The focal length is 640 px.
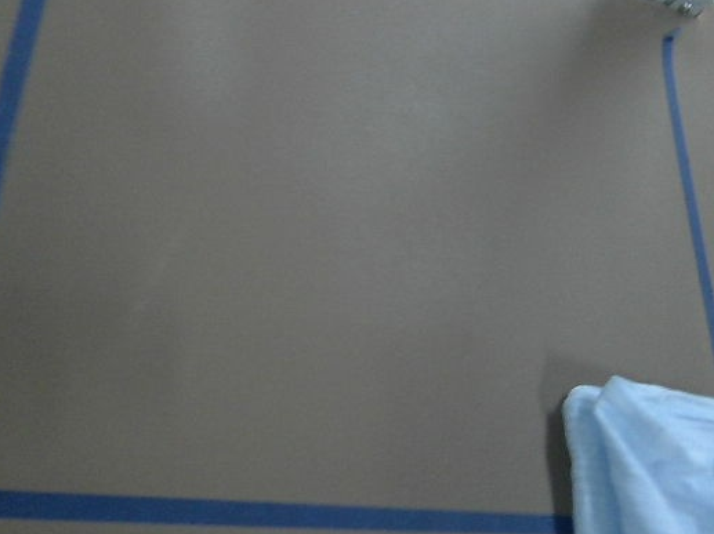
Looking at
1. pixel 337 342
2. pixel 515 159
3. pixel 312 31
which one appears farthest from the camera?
pixel 515 159

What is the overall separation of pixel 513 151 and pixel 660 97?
0.148 metres

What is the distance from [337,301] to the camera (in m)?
0.307

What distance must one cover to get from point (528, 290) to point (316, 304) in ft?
0.399

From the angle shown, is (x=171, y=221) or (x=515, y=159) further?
(x=515, y=159)

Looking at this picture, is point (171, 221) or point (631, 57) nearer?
point (171, 221)

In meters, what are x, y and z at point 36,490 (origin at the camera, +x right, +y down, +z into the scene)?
(-0.118, 0.082, 0.237)

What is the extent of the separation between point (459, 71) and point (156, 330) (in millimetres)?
236

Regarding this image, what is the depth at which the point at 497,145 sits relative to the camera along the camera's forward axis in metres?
0.378

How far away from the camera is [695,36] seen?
490mm

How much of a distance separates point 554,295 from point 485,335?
0.054 metres

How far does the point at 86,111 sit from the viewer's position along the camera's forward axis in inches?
11.53

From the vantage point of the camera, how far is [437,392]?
0.309 metres

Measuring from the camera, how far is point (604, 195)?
1.300 feet

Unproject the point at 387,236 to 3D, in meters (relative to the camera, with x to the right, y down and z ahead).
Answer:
(0.016, -0.016, 0.329)

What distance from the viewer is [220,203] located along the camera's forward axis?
0.990ft

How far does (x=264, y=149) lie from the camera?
0.320 meters

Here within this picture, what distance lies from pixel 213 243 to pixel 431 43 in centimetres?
19.0

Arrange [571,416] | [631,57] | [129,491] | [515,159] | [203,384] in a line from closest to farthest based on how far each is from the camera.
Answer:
[129,491] < [203,384] < [571,416] < [515,159] < [631,57]

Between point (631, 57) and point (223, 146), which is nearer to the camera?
point (223, 146)

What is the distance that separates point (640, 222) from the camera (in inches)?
15.73

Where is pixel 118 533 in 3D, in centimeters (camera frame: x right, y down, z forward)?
(-9.0, 10.0, 24.2)

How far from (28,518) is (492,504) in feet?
0.640
